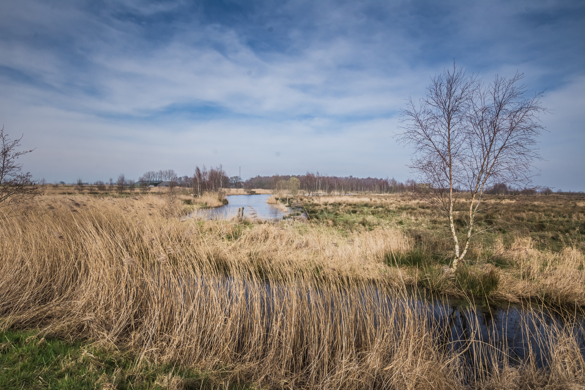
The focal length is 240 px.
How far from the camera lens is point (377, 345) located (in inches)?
137

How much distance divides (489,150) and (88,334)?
9440mm

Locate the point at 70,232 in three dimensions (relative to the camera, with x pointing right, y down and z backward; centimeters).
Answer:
(-576, 96, -621)

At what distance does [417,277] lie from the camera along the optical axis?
266 inches

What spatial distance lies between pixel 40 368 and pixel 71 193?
39.2 metres

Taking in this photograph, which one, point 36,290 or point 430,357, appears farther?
point 36,290

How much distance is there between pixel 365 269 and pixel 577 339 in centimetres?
394

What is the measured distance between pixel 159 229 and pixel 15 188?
413cm

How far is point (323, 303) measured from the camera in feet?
14.7

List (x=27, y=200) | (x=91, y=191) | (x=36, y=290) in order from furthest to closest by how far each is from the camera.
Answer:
(x=91, y=191), (x=27, y=200), (x=36, y=290)

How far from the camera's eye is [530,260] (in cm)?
716

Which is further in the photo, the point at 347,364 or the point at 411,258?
the point at 411,258

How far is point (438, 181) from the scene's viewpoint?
22.8 feet

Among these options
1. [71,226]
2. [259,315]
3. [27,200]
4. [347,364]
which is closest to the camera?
[347,364]

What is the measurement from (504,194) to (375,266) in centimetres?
474

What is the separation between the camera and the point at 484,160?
255 inches

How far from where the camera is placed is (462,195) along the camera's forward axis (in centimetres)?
701

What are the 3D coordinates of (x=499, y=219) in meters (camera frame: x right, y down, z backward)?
(5.92, 0.70, -6.86)

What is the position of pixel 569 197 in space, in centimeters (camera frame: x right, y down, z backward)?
(5116, 43, -4425)

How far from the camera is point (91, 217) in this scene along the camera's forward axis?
8.12 meters

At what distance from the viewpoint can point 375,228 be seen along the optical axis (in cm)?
1293

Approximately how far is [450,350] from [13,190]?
36.1ft
